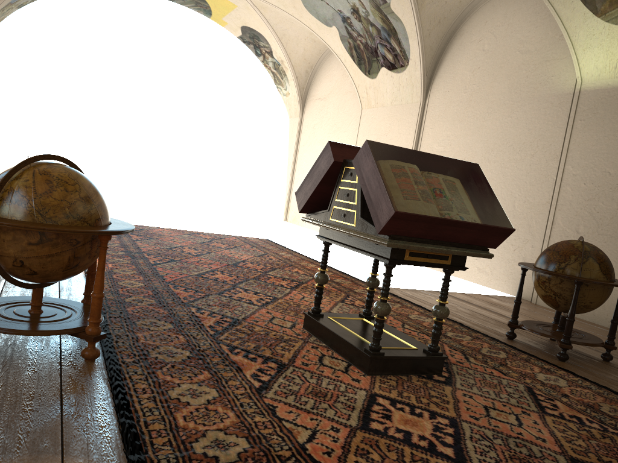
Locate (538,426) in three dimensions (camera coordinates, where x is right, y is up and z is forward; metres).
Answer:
(1.70, -1.37, 3.97)

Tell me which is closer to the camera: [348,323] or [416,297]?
[348,323]

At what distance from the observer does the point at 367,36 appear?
48.6 feet

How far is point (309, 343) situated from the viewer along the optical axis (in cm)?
516

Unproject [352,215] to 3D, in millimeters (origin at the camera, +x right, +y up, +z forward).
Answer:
(383, 237, 4752)

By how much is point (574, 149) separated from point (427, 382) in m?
7.09

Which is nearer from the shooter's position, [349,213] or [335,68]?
[349,213]

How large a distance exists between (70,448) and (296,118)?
19657 mm

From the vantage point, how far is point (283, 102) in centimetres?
2218

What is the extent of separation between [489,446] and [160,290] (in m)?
4.16

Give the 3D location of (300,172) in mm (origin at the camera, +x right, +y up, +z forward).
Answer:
(-340, 2698, 20761)

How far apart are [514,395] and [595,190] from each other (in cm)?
614

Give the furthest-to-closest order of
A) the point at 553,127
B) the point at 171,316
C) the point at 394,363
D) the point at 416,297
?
the point at 553,127 → the point at 416,297 → the point at 171,316 → the point at 394,363

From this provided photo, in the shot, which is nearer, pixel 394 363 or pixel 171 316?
pixel 394 363

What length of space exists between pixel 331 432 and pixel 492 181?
9.51 metres

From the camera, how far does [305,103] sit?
2096cm

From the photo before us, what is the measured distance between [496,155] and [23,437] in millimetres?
10818

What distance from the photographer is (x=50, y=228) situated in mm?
3460

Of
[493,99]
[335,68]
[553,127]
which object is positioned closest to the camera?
[553,127]

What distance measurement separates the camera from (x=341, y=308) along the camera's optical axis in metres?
6.89

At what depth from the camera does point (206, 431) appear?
309 centimetres

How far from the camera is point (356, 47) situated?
51.2 feet

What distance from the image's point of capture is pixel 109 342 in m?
4.29
